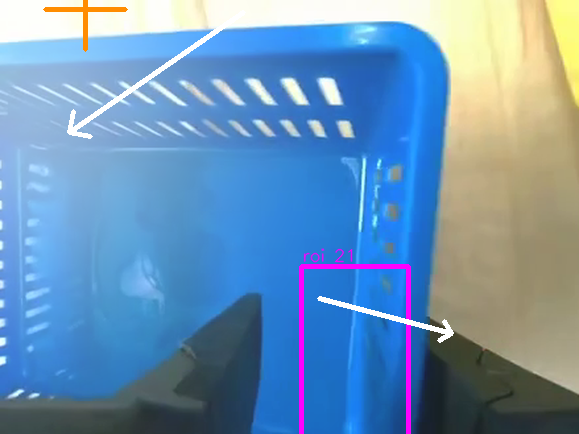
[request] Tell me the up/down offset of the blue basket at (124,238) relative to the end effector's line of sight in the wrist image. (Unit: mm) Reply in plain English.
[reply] The TCP, moving up or down in the tool frame to center on the blue basket at (124,238), needs to go 5mm up.
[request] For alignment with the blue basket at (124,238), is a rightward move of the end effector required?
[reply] No
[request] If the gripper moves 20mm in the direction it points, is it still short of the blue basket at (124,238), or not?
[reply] Yes
